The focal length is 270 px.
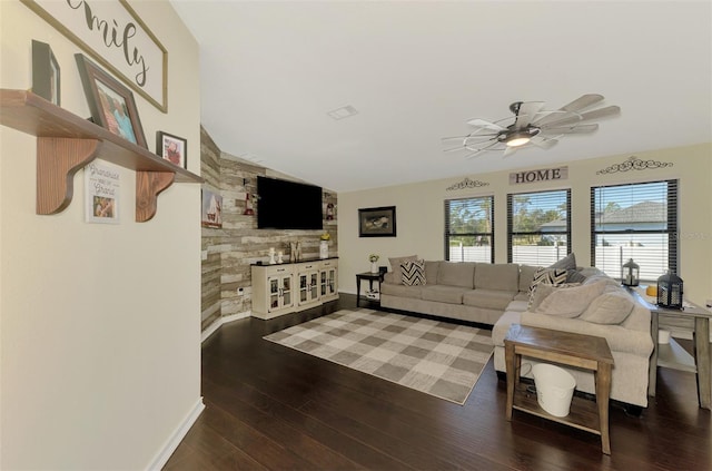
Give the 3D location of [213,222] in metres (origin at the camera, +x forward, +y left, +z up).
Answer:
(3.76, 1.96, 0.18)

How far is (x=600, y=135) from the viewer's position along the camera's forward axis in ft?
11.1

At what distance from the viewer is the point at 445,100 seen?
2.73 metres

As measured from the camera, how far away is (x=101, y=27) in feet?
4.04

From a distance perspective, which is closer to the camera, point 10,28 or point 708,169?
point 10,28

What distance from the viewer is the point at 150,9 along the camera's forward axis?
62.9 inches

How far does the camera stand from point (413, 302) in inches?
184

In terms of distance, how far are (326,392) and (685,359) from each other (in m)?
3.00

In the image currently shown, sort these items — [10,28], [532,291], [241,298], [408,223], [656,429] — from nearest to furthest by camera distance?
[10,28], [656,429], [532,291], [241,298], [408,223]

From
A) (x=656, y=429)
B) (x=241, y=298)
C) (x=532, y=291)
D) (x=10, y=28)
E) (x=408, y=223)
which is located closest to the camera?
(x=10, y=28)

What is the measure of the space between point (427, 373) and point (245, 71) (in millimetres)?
3238

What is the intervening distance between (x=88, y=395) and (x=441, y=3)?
273 centimetres

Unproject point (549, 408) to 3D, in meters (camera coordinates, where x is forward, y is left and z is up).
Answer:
(1.93, -1.36, -1.22)

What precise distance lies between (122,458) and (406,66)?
3.05 meters

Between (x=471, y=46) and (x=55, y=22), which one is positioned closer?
(x=55, y=22)

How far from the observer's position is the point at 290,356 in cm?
303

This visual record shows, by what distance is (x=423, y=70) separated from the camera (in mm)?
2297

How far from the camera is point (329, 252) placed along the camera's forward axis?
646cm

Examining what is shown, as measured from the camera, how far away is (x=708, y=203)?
334cm

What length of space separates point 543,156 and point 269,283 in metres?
4.62

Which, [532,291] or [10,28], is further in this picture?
[532,291]

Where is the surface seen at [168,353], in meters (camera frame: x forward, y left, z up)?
(1.72, 1.18, -0.74)

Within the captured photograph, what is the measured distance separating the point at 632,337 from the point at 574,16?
2.24 metres
